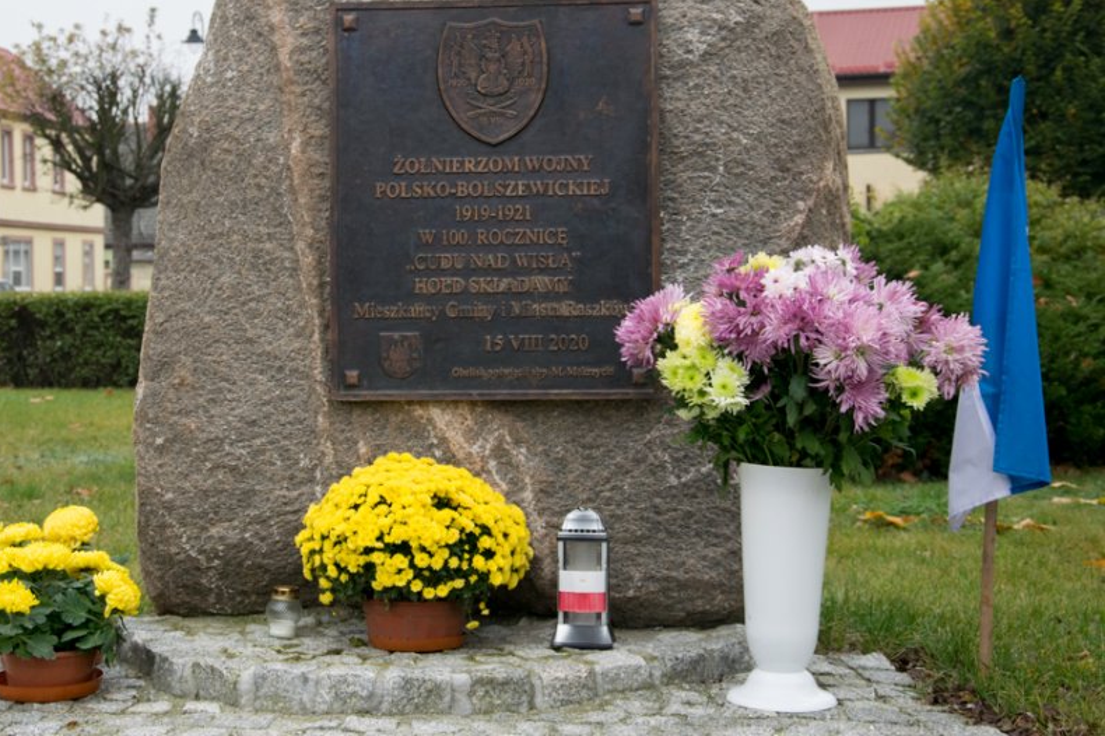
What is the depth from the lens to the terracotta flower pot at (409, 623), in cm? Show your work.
Opposite edges: (366, 626), (466, 627)
Physical size across the line of sight ≈ 32.6 cm
Apparent size = √((466 − 366)² + (627 − 626)²) = 100 px
Focal length ≈ 1420 px
Distance from the camera = focal length × physical size / apparent size = 1420 × 32.6 / 100 = 462.9 cm
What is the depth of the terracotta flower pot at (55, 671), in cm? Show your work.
Opposite edges: (2, 670), (97, 666)
Physical size across the line of sight ≈ 30.2 cm
Apparent size = √((97 − 2)² + (670 − 666)²) = 95 px
Distance from the camera = focal length × physical size / apparent size = 1420 × 30.2 / 95 = 451.4 cm
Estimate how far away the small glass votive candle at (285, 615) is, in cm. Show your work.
Opposite edges: (283, 585), (283, 639)
Physical size across the line of sight ≈ 18.0 cm
Apparent size = 639 − 585 = 54 px
Distance from the camera = focal length × physical size / apparent size = 1420 × 18.0 / 54 = 473.3 cm
